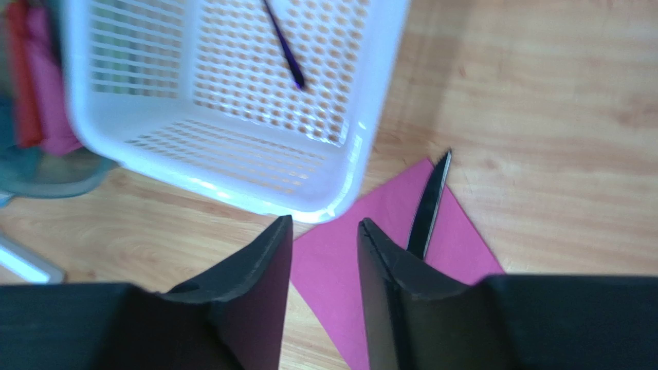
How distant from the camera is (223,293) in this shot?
65mm

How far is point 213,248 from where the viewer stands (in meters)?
0.406

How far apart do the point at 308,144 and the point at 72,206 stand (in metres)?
0.384

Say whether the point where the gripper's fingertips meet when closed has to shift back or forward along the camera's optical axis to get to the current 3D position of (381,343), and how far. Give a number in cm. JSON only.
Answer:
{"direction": "back", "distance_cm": 6.6}

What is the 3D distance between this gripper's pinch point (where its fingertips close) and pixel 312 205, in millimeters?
86

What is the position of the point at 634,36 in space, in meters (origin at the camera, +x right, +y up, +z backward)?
(0.226, 0.107, -0.240)

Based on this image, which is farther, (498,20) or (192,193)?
(192,193)

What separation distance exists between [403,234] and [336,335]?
14.6 centimetres

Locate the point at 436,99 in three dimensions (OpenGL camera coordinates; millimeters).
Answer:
(99, 74, -291)

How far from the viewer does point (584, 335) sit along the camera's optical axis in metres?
0.030

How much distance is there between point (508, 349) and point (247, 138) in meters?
0.315

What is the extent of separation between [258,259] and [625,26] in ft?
1.022

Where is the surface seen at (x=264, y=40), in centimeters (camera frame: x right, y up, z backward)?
(-5.9, 14.1, -32.4)

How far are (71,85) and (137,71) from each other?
0.195 ft

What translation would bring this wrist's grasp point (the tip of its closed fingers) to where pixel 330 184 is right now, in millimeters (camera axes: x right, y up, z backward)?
(5, 16, -87)

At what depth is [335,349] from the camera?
1.242ft

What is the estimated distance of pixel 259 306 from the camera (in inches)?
3.17

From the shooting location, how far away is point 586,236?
0.275 metres

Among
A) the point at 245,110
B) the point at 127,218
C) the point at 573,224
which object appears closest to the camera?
the point at 573,224

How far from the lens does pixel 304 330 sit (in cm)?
38.7

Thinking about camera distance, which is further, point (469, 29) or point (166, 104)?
point (166, 104)

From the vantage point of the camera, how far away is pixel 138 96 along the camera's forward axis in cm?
32.7

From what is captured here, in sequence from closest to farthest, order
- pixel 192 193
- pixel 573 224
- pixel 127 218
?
1. pixel 573 224
2. pixel 192 193
3. pixel 127 218

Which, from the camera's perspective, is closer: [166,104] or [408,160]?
[408,160]

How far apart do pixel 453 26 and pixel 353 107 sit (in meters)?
0.106

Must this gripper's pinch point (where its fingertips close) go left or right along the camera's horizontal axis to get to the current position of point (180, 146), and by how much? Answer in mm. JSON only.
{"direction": "left", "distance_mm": 130}

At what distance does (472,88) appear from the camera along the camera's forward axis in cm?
28.1
